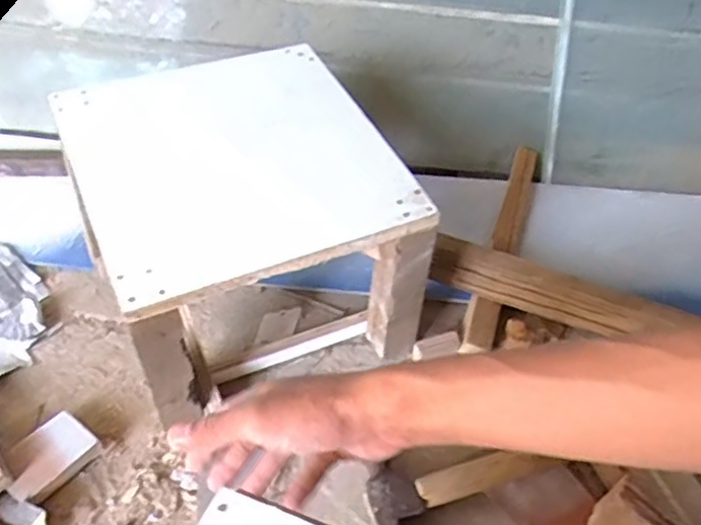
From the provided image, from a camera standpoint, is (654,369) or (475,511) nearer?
(654,369)

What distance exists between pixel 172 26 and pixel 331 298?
0.433 m

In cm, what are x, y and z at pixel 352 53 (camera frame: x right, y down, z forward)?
(0.3, -28.4, 89.2)

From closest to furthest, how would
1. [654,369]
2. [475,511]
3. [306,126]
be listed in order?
[654,369]
[475,511]
[306,126]

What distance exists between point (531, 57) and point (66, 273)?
2.132 feet

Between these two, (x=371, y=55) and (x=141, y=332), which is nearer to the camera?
(x=141, y=332)

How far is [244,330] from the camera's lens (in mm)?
741

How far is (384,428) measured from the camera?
1.227 ft

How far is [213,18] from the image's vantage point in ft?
2.891

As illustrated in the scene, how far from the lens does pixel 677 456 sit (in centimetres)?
32.7

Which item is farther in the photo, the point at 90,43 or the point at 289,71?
the point at 90,43

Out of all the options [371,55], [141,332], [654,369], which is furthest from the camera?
[371,55]

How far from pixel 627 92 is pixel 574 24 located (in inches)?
5.68

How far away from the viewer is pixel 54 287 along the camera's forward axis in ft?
2.532

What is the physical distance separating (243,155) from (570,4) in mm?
491

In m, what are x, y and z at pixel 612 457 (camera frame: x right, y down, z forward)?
(0.139, 0.104, 0.343)

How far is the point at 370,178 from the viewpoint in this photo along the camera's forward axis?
0.619m

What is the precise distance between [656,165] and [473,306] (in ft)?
1.408

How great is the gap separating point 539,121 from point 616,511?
55.8 cm

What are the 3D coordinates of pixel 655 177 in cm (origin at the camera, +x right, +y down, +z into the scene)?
(45.6, -12.7, 96.1)

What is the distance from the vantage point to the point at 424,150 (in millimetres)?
959

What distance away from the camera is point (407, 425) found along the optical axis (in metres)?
0.370

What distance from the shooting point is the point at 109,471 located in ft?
2.052
